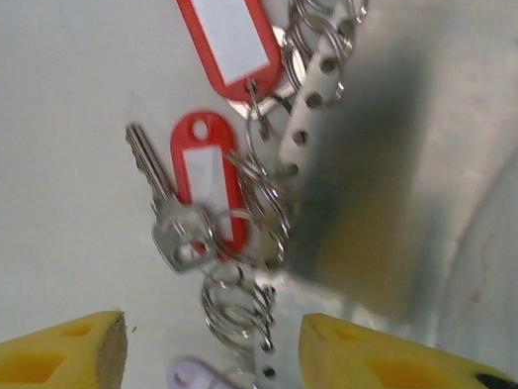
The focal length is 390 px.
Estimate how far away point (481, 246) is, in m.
0.100
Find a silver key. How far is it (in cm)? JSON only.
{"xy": [162, 207], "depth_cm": 13.5}
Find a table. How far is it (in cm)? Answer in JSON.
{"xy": [2, 103], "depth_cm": 15.5}
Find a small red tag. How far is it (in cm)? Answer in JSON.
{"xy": [208, 177], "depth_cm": 12.6}
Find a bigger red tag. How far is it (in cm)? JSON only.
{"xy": [224, 24], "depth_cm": 11.1}
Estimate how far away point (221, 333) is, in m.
0.137
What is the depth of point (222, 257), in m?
0.130
